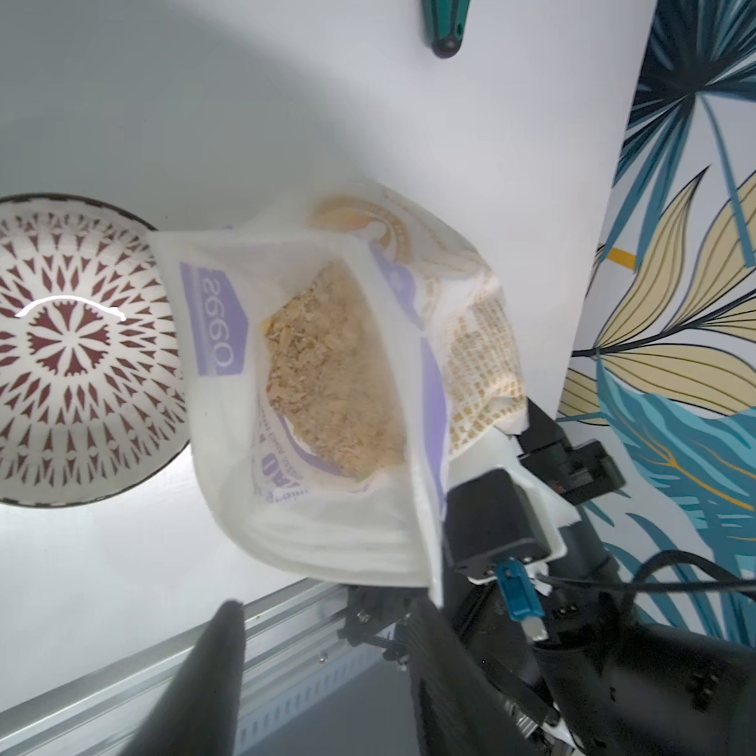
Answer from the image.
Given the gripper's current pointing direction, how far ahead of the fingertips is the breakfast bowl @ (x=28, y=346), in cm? 11.3 centimetres forward.
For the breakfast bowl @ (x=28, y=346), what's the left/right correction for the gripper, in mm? 133 millimetres left.
